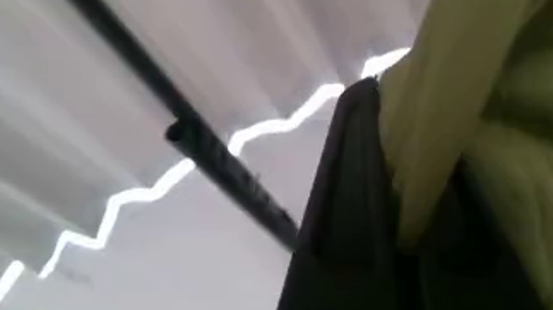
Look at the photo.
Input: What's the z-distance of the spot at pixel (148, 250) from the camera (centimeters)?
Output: Approximately 146.7 cm.
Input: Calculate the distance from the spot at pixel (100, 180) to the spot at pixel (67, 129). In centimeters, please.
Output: Close to 19.8 cm.
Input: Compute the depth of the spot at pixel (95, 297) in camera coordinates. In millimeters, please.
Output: Close to 1459 mm.
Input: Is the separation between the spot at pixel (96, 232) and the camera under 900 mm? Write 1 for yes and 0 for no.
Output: 0
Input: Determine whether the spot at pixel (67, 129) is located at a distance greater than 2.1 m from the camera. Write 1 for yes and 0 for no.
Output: 0
